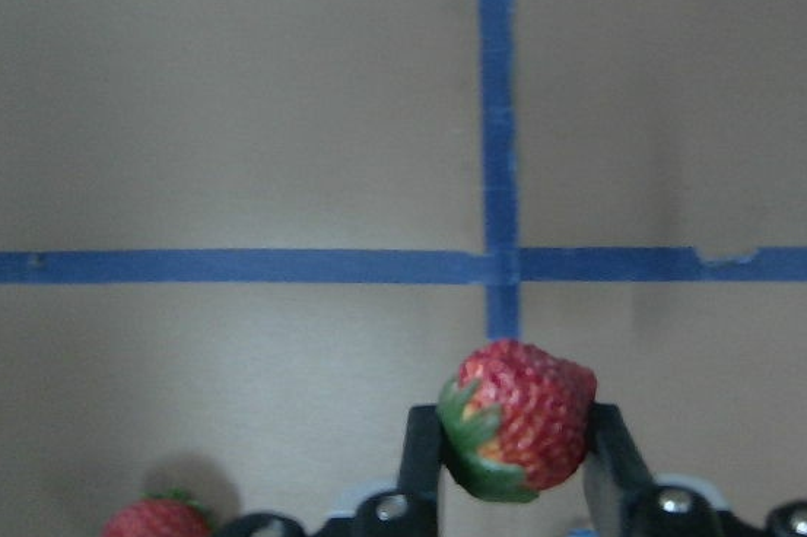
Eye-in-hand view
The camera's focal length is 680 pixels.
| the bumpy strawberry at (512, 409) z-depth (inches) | 5.2 |
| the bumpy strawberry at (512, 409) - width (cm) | 3.0 |
